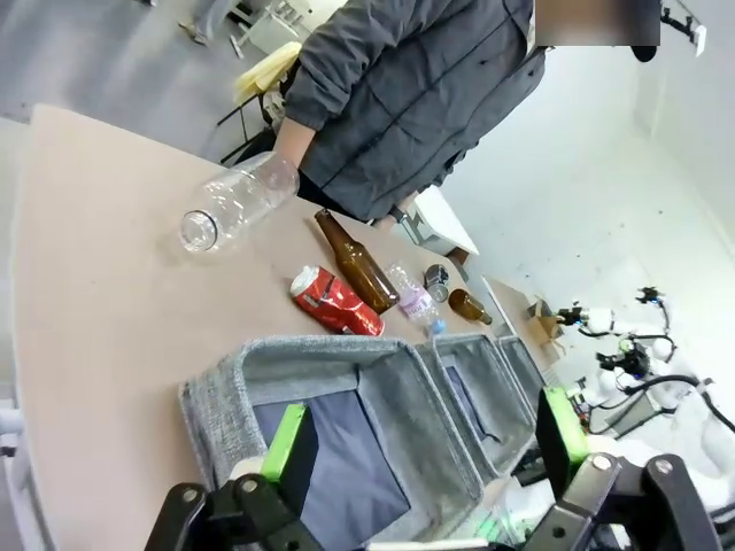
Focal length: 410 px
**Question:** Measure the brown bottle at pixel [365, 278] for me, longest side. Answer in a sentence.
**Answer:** I'd say 7.6 inches.

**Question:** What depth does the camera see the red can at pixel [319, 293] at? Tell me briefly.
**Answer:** 19.5 inches or so.

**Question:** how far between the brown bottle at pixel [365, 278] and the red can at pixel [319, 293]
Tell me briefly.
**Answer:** Looks like 5.5 inches.

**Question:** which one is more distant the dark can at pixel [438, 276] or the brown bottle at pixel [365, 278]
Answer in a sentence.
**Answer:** The dark can is more distant.

